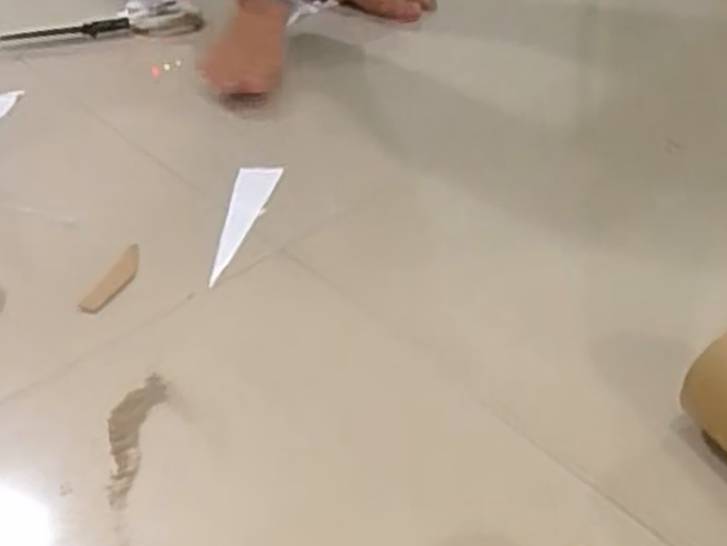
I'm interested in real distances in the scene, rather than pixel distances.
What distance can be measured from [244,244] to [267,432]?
244 millimetres

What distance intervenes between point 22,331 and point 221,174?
0.932ft

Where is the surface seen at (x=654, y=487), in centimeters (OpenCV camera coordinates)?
(19.6, 14.5, 61.4)

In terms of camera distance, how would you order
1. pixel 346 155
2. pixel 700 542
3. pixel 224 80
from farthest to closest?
pixel 224 80, pixel 346 155, pixel 700 542

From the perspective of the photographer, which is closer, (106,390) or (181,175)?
(106,390)

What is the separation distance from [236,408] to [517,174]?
0.390 metres

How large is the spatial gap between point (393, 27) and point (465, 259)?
1.888 ft

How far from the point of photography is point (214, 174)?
0.975 m

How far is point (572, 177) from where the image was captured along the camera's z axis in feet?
2.902

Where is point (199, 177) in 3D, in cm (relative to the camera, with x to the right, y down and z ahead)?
(-18.2, -10.6, 98.4)

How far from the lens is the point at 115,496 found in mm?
632

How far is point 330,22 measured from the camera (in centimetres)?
126.3

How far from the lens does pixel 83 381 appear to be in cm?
72.1

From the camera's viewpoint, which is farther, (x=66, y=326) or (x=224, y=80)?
(x=224, y=80)

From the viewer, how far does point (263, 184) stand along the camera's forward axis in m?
0.927

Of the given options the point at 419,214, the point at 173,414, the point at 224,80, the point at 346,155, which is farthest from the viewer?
the point at 224,80

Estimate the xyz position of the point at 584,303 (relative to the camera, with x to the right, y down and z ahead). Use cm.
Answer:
(18.0, 2.5, 73.7)

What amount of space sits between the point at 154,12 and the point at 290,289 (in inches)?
26.21

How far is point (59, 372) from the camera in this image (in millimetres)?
733

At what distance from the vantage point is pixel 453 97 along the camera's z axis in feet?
3.527

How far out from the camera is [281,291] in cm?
78.8

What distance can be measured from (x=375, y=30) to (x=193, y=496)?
0.809 metres

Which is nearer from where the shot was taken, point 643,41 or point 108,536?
point 108,536
